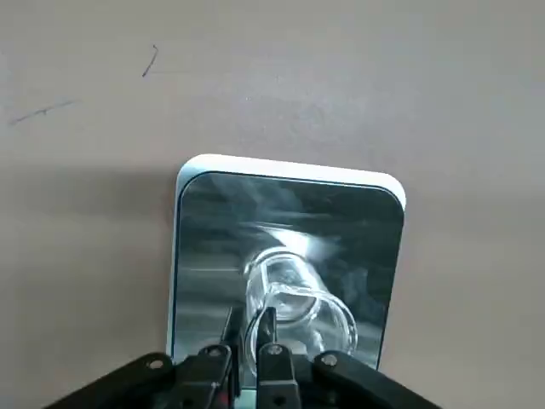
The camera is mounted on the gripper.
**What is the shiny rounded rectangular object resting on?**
The beige surface

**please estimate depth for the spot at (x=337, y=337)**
Maybe 205 mm.

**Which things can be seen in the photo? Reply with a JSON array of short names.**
["clear cup", "shiny rounded rectangular tray or panel", "black gripper", "beige surface with pen marks"]

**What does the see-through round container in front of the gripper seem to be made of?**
It seems to be made of clear glass or clear plastic.

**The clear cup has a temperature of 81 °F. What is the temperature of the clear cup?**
81 °F

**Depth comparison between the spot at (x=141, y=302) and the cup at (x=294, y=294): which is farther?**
Farther: the spot at (x=141, y=302)

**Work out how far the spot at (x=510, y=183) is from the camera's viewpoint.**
235 mm.

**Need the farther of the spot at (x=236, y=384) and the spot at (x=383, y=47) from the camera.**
Looks like the spot at (x=383, y=47).

